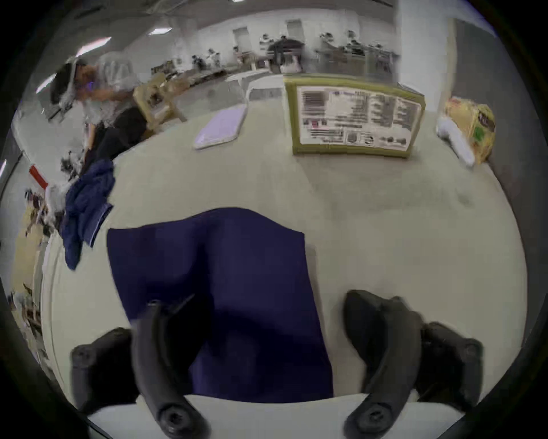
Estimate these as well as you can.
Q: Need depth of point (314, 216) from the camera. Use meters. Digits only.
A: 0.128
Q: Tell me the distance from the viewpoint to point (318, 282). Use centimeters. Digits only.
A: 10.2
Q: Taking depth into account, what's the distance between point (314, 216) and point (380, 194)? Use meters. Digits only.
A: 0.068
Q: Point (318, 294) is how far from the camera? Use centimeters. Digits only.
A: 9.8
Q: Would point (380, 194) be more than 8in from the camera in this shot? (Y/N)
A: N.
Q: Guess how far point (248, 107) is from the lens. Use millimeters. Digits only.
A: 281
